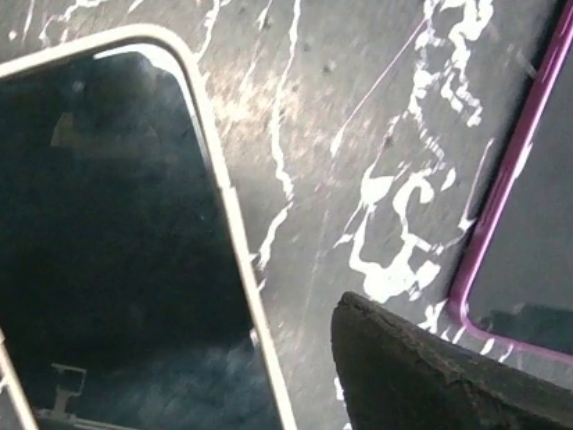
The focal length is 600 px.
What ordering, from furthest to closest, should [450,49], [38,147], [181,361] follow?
[450,49], [181,361], [38,147]

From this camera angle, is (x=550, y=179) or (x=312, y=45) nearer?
(x=312, y=45)

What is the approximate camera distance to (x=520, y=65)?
201mm

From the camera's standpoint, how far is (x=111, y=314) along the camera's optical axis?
16.0 cm

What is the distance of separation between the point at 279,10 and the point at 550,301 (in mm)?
129

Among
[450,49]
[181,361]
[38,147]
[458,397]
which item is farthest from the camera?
[450,49]

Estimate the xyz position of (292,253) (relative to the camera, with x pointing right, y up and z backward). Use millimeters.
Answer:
(1, -12, -188)

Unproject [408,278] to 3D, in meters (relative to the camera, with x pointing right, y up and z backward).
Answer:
(0.037, -0.020, -0.202)

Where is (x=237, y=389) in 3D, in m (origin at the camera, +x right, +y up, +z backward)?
(-0.015, -0.052, -0.177)

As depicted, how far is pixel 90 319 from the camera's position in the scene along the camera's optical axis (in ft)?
0.521

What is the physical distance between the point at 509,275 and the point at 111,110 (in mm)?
137

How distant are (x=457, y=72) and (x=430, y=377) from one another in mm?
119

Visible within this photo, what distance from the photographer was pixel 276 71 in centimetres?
17.7

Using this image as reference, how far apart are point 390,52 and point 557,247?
85 millimetres

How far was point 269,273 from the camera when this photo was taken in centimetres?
18.7

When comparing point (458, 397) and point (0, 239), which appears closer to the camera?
point (458, 397)

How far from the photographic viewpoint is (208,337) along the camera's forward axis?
0.559ft

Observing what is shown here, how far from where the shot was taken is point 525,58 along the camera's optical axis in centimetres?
20.1

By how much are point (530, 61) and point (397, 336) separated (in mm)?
122

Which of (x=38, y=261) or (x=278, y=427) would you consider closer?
(x=38, y=261)

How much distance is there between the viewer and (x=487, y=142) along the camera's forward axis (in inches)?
7.97

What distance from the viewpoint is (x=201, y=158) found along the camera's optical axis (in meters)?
0.160

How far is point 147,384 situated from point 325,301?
6.2 centimetres
